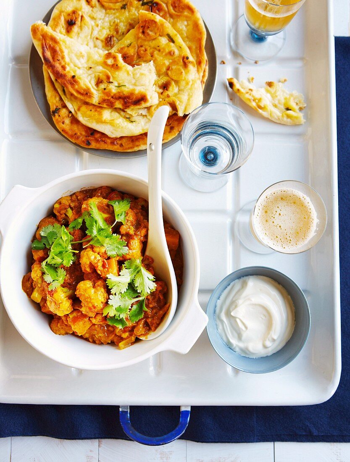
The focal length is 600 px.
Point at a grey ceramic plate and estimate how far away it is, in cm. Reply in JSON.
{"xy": [106, 153], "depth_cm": 70.5}
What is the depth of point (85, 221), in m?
0.620
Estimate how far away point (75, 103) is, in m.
0.688
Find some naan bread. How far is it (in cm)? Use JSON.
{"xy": [167, 80], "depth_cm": 69.0}
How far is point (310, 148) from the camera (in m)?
0.740
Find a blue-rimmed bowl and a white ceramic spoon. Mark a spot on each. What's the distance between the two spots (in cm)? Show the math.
Blue-rimmed bowl: at (290, 345), depth ≈ 69.5 cm
White ceramic spoon: at (157, 218), depth ≈ 61.1 cm
Offset across the image ≈ 20.9 cm
Depth offset = 69.5 − 61.1 = 8.4 cm
Total distance = √(offset across the image² + depth offset²) = √(20.9² + 8.4²) = 22.5 cm
